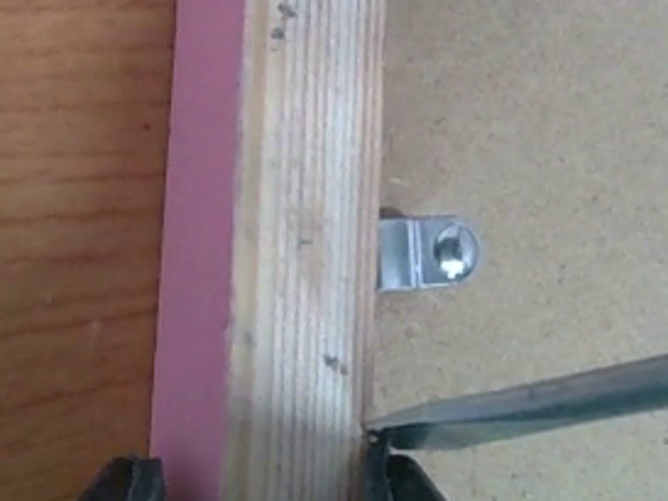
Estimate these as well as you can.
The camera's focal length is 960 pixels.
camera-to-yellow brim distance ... Not in this picture.
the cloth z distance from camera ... Not in this picture.
